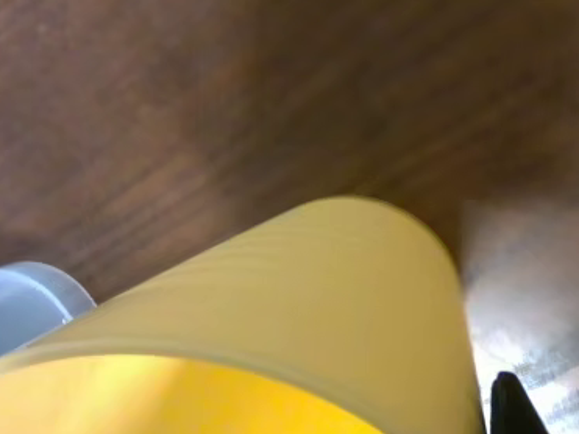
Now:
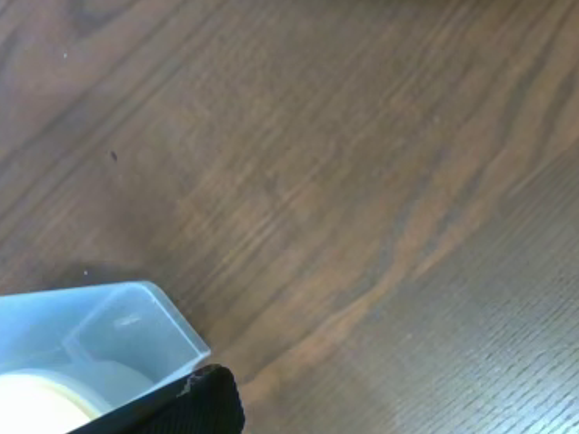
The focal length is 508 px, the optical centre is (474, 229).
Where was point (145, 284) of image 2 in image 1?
[42, 271]
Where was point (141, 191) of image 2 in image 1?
[44, 58]
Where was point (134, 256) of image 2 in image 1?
[19, 204]
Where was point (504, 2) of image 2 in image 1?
out of view
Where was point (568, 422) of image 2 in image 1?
out of view
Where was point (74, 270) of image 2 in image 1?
out of view
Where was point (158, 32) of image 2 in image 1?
out of view
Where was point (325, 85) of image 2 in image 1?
out of view
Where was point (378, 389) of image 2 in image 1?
out of view
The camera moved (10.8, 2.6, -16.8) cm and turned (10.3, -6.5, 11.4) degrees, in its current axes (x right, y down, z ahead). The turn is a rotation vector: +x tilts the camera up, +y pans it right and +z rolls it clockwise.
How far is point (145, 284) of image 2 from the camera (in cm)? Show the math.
In image 1: (42, 271)
Lens distortion: too large to triangulate
Depth by eye ≈ 31.7 cm
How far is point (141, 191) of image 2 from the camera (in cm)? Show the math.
In image 1: (44, 58)
Lens distortion: too large to triangulate
Depth by eye ≈ 31.5 cm
